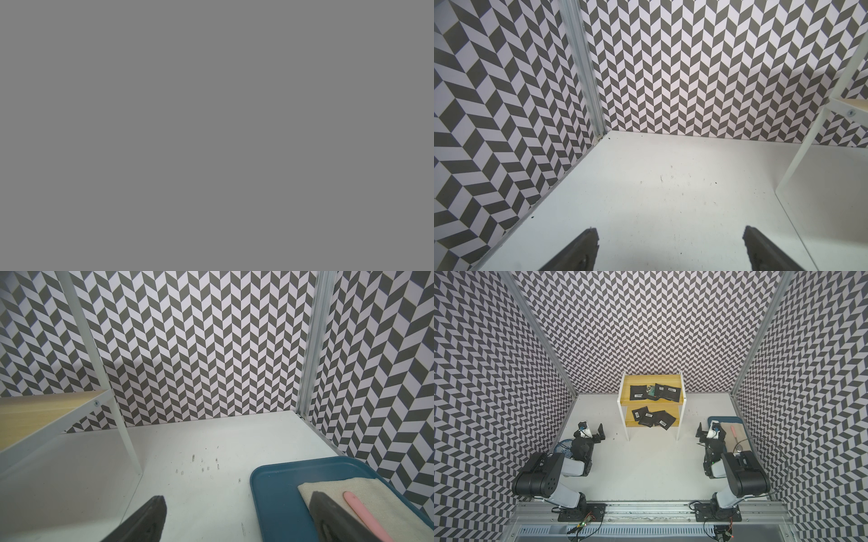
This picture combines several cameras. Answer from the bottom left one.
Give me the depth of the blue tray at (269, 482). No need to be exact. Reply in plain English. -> The range from the camera to the blue tray at (269, 482) is 0.27 metres.
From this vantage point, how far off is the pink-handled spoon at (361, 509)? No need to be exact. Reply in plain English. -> The pink-handled spoon at (361, 509) has a depth from the camera of 0.21 metres.
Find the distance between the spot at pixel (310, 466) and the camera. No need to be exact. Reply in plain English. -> The z-distance from the camera to the spot at pixel (310, 466) is 0.30 metres.
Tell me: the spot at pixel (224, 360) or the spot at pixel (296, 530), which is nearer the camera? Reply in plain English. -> Between the spot at pixel (224, 360) and the spot at pixel (296, 530), the one more in the foreground is the spot at pixel (296, 530).
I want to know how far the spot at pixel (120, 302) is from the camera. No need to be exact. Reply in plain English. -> The distance from the camera to the spot at pixel (120, 302) is 0.35 metres.
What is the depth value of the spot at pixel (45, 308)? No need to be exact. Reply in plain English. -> From the viewpoint of this photo, the spot at pixel (45, 308) is 0.33 metres away.
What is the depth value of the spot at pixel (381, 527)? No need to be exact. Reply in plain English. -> The spot at pixel (381, 527) lies at roughly 0.19 metres from the camera.
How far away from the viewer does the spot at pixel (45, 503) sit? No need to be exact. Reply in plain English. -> The spot at pixel (45, 503) appears at a camera distance of 0.25 metres.
